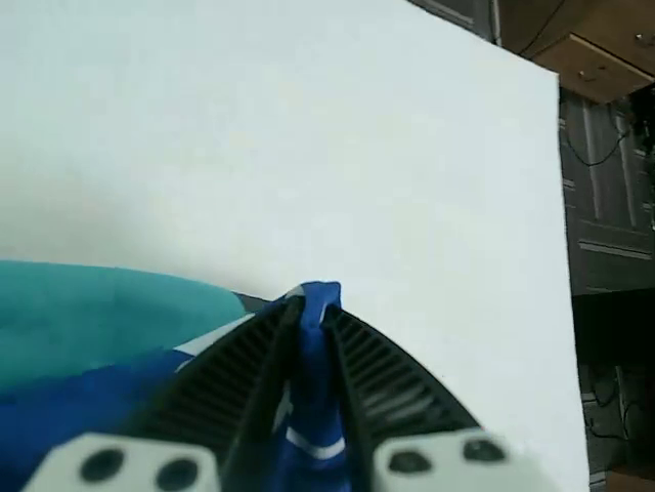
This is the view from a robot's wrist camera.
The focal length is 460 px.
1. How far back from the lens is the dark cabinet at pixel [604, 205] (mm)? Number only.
1540
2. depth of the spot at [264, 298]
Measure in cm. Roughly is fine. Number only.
22
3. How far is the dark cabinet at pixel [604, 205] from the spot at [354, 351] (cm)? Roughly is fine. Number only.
169
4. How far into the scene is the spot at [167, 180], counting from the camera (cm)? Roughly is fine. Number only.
21
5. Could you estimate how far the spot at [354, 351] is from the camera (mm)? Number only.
109
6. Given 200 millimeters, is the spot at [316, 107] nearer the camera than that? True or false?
False.
